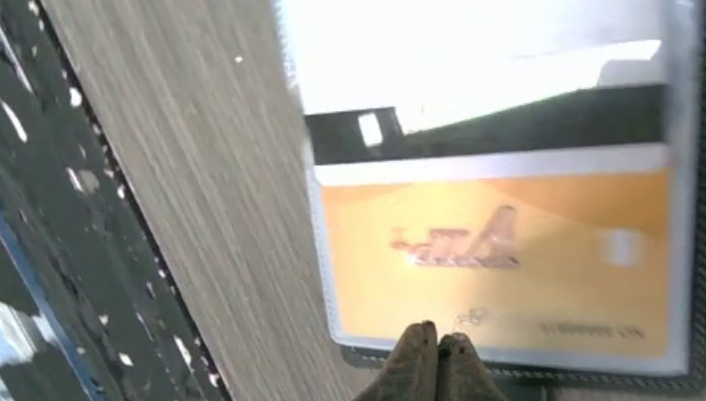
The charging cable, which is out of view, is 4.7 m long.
What's the camera depth reading for the orange card at (493, 256)?
Approximately 16.4cm.

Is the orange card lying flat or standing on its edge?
The orange card is lying flat.

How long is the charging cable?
The charging cable is 4.7 m long.

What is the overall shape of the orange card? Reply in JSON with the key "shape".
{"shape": "rectangle with rounded corners"}

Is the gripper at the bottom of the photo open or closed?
The gripper is closed, with its two finger tips together.

At what distance from the camera does point (527, 306) appear?
Approximately 16.5cm.

